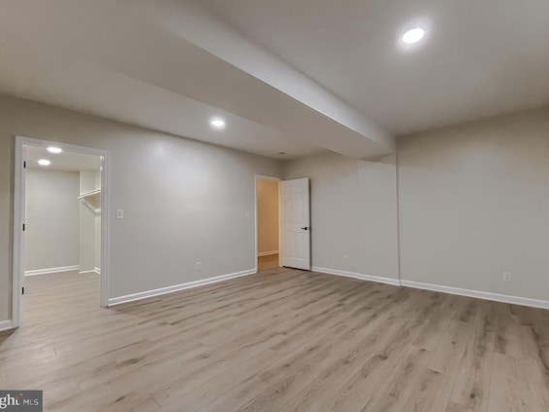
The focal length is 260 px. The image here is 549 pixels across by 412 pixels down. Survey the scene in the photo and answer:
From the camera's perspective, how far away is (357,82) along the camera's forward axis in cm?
276

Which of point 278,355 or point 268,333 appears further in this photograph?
point 268,333

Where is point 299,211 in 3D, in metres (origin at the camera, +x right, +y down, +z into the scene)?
(0.61, 0.14, 6.16)

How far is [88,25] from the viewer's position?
163 centimetres

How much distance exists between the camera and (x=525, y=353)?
2219 mm

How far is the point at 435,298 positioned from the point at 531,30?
332cm

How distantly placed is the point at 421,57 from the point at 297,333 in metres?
2.93

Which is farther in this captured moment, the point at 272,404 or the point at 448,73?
the point at 448,73

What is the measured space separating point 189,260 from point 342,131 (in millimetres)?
3319

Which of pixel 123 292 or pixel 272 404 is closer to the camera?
pixel 272 404

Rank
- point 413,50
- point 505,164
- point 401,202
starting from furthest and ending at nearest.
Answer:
point 401,202, point 505,164, point 413,50

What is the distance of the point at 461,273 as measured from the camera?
12.8 ft

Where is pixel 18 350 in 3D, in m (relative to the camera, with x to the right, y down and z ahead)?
(-2.37, 1.34, 2.56)

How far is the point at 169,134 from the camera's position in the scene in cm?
449

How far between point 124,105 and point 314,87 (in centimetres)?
236

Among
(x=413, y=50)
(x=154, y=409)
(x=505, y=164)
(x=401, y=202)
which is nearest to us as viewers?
(x=154, y=409)

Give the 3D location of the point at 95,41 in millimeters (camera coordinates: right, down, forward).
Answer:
(-1165, -1080, 1779)

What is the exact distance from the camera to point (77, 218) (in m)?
6.82

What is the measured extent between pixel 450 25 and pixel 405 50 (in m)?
0.36

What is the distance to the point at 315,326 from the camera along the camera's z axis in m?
2.90

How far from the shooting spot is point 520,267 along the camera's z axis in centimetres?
344

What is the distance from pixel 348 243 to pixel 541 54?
12.7ft

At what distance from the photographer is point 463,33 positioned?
198cm
